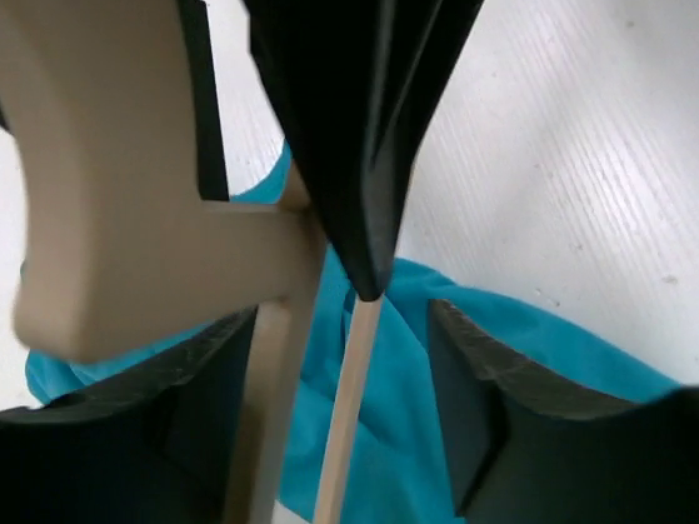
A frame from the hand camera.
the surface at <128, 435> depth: 6.6 centimeters
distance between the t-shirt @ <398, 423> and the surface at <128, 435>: 18.6 centimeters
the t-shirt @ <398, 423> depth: 23.6 centimeters
